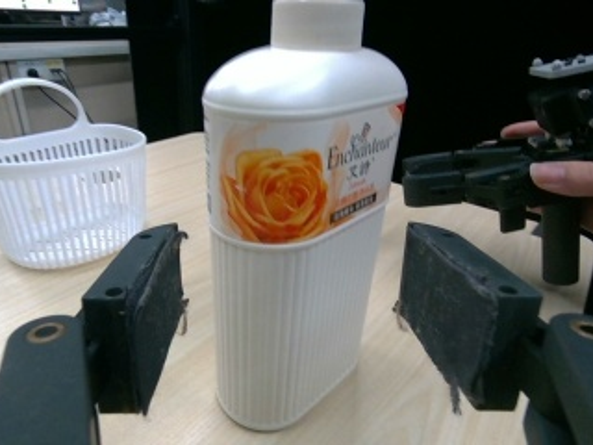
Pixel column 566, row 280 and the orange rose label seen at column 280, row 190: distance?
around 28.9 cm
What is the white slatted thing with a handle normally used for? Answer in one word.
Storage
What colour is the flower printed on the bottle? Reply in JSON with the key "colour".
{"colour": "orange"}
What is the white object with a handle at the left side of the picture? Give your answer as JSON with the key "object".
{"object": "basket"}
